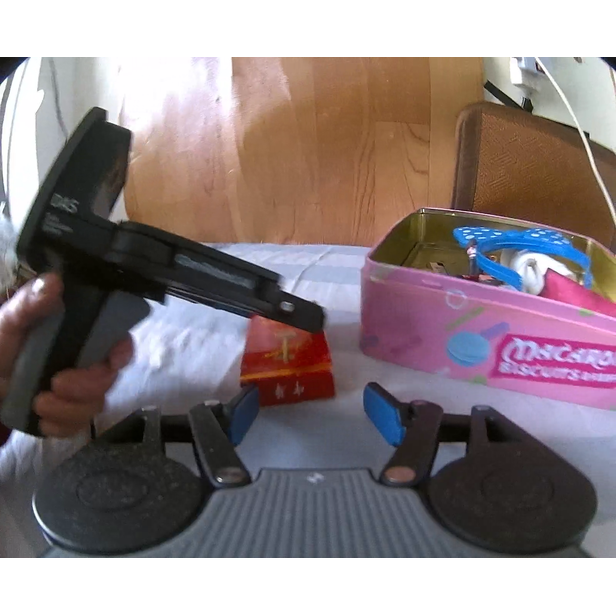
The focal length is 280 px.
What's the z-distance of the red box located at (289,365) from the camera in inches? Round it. 6
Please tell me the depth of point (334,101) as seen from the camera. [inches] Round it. 14
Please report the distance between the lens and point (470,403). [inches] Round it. 6
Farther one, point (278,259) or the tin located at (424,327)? point (278,259)
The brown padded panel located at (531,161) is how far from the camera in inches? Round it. 12
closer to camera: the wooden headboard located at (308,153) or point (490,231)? point (490,231)
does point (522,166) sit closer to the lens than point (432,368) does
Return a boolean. False
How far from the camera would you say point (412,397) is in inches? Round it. 7
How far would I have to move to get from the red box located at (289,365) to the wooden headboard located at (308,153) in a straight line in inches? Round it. 15
